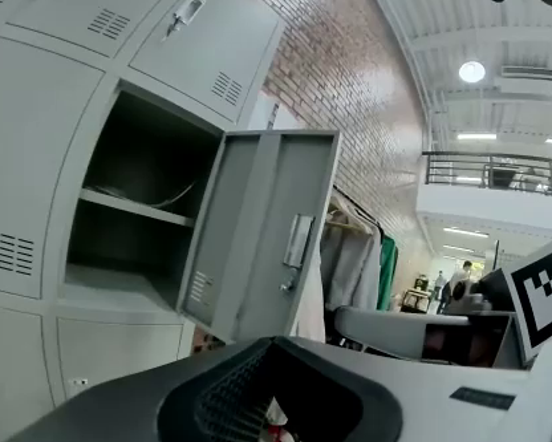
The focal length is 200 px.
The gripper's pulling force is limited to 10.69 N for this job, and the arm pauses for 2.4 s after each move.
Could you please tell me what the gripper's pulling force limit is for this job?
The gripper's pulling force is limited to 10.69 N.

In terms of distance to the camera, which is greater: the door at (x=266, y=231) or the spot at pixel (x=421, y=178)?
the spot at pixel (x=421, y=178)

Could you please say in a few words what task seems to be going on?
Opening or closing a locker

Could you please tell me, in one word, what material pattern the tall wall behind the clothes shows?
Brick

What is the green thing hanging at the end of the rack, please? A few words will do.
A green garment

